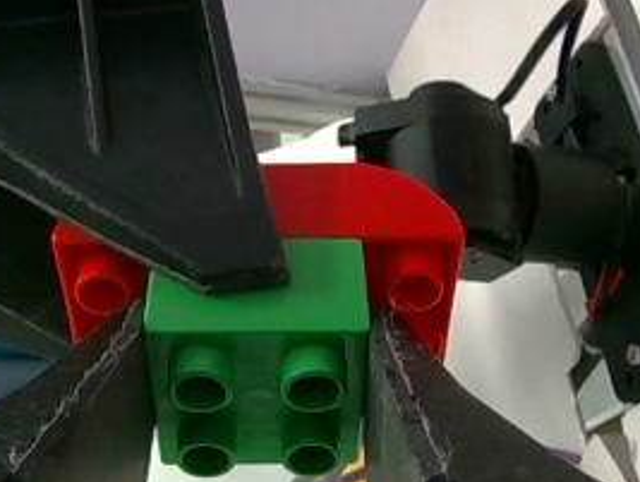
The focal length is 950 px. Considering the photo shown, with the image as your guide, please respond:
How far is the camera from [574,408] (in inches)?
21.83

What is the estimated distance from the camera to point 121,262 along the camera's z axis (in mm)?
148

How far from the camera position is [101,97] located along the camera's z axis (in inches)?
6.14

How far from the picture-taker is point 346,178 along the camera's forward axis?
0.153m

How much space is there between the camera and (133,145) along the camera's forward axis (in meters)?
0.149

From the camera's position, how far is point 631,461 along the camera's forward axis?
48.8 cm

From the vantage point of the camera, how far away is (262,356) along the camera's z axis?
5.23 inches

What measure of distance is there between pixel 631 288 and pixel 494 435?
422 millimetres

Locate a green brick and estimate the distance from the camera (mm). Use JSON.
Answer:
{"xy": [260, 387], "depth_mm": 137}

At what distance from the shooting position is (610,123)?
0.516m

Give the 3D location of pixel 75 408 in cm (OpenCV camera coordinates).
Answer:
(-2.5, 1.7, 9.7)

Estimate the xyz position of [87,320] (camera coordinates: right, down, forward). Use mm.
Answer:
(-39, 13, 156)

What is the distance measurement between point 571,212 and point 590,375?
111 mm

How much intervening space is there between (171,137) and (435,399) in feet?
0.228

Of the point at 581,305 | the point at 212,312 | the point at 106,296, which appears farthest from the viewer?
the point at 581,305

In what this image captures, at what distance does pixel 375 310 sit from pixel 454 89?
329 mm

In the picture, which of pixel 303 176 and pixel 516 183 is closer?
pixel 303 176

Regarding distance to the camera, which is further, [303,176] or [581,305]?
[581,305]
